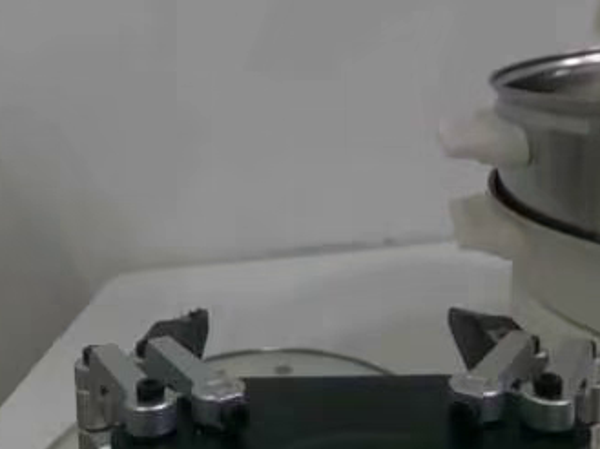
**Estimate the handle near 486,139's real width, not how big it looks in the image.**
Probably around 5.1 centimeters.

